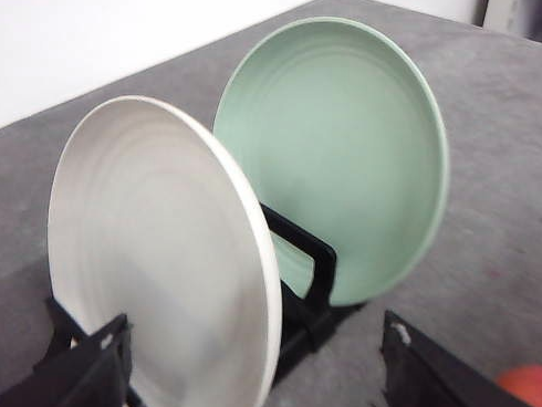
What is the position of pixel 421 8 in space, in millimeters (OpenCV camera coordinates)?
(349, -452, 1184)

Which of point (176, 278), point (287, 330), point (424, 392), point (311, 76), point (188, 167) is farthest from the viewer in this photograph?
point (311, 76)

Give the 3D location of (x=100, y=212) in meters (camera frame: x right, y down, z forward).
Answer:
(-0.117, 0.006, 0.340)

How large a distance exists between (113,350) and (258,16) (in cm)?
81.4

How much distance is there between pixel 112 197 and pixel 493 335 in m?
0.291

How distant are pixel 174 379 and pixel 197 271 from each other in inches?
2.82

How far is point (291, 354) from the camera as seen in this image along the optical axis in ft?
1.148

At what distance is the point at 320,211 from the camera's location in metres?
0.393

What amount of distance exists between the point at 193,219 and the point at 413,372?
20.1 centimetres

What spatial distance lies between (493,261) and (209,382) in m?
0.270

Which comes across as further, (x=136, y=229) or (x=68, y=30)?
(x=68, y=30)

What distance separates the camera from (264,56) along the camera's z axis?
15.14 inches

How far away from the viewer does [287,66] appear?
1.263 ft

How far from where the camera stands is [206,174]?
0.269m

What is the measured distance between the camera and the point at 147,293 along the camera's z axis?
0.323 metres

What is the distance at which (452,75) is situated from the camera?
0.691m

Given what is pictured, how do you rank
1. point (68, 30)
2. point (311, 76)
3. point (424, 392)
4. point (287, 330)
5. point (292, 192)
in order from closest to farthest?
point (424, 392) < point (287, 330) < point (311, 76) < point (292, 192) < point (68, 30)

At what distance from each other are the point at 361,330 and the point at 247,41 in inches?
22.08

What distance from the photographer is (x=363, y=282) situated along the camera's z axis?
0.355m

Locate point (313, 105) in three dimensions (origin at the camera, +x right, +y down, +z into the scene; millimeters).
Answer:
(33, -75, 387)

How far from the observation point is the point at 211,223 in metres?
0.278

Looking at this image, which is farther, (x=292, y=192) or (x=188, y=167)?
(x=292, y=192)
